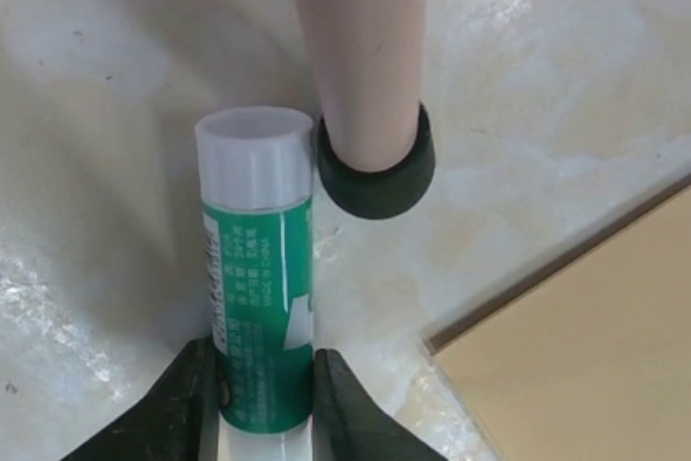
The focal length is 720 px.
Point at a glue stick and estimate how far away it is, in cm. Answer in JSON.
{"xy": [253, 141], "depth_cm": 11.1}
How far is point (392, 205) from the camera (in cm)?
12.0
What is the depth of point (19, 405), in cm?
14.9
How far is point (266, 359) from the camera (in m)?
0.131
